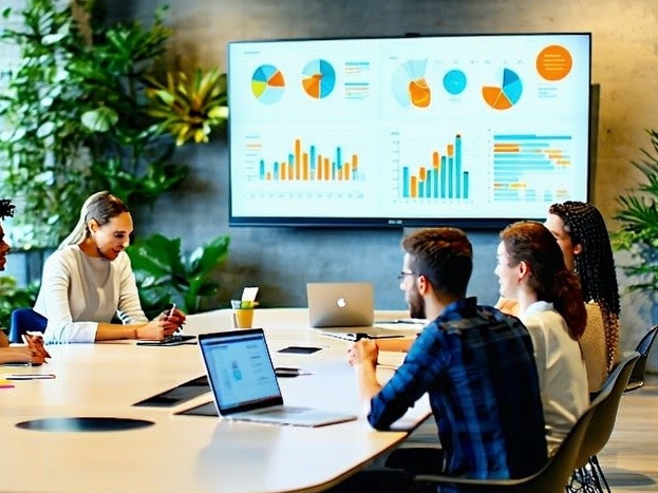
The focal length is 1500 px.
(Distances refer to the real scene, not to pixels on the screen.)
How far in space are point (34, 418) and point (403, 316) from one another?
3544 millimetres

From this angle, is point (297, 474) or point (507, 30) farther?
point (507, 30)

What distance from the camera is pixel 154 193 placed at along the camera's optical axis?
10.5 metres

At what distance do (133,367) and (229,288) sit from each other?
5.77 m

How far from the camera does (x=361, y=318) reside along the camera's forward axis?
665cm

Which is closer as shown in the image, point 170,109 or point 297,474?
point 297,474

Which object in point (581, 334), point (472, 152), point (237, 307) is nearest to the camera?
point (581, 334)

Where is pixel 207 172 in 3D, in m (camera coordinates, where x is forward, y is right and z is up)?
(10.89, -0.88, 0.54)

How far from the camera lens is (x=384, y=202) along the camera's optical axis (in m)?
10.4

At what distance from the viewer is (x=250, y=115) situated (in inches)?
414

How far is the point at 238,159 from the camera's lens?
10.5 m

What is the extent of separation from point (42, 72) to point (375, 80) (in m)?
2.26

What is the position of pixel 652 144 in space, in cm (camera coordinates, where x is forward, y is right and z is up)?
(1039, 220, 70)

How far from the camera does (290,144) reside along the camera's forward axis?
10463 millimetres

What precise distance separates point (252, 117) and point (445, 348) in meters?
6.89

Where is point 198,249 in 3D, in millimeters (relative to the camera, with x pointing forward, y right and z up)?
(10923, -957, -23)

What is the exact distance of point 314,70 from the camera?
34.1ft

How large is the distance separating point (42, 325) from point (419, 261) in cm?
262

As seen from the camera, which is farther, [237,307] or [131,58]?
[131,58]

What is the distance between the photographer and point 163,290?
10.5 m

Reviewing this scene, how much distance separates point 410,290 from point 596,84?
595cm

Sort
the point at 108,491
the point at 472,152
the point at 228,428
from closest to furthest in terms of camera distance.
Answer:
the point at 108,491
the point at 228,428
the point at 472,152

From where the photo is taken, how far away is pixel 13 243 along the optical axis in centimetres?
1014
